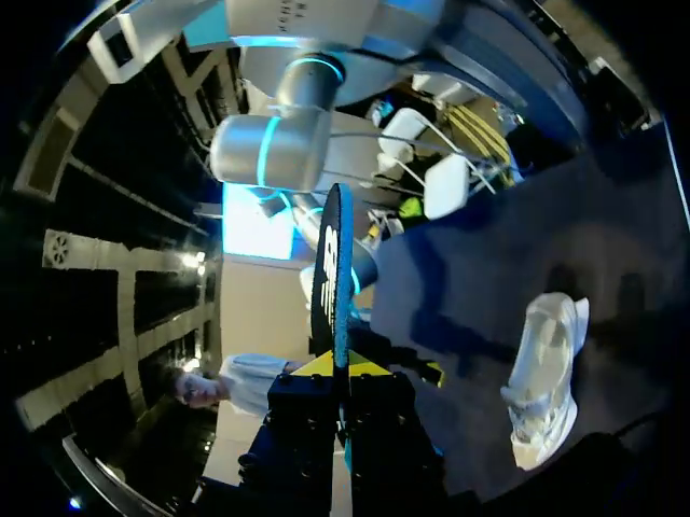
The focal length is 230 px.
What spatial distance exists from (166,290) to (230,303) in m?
3.659

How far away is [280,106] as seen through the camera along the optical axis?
1.031ft

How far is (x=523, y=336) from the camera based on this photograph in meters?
0.234

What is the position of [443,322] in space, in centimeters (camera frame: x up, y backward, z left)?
(-15.3, -54.2, -26.3)

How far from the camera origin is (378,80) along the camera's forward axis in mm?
379

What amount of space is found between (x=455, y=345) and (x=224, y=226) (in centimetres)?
189.9

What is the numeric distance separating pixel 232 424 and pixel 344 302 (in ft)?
9.154

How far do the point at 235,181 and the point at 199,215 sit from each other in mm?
6212

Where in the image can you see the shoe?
[543,382]

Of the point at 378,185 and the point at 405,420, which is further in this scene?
the point at 378,185

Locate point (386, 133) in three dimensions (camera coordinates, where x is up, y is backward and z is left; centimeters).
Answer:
(75.7, -114.5, -25.1)

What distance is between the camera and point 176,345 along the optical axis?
4638 millimetres

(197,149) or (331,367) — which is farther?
(197,149)

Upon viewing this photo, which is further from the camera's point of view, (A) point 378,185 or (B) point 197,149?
(B) point 197,149

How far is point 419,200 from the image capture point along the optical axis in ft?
6.673

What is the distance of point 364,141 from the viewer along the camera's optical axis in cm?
227.9

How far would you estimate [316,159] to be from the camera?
1.023 feet

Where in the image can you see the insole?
[335, 268]

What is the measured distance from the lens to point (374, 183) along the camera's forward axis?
1983mm
